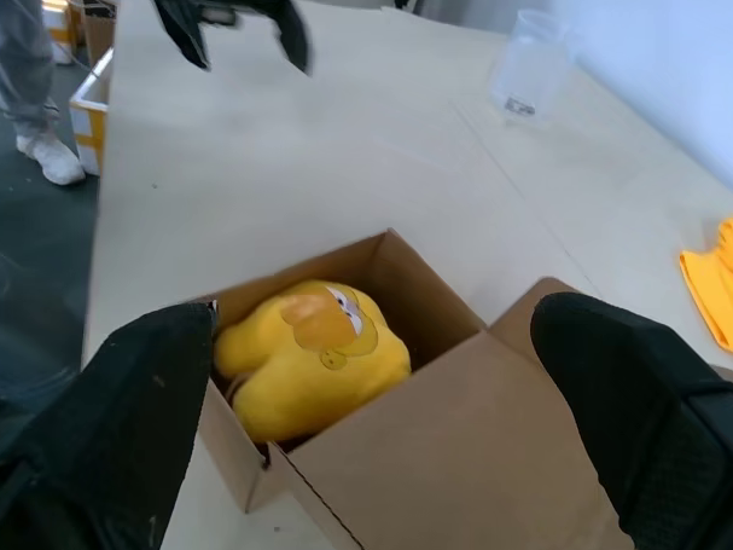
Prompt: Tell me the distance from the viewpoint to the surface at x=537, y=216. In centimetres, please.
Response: 49.0 centimetres

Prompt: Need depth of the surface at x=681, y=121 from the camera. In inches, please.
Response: 29.2 inches

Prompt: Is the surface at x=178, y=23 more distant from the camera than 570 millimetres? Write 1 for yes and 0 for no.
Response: 0

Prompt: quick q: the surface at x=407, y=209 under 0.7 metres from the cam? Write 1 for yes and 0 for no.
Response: 1

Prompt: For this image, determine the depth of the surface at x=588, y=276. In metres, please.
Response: 0.443 metres

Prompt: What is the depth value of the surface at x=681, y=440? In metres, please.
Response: 0.064 metres

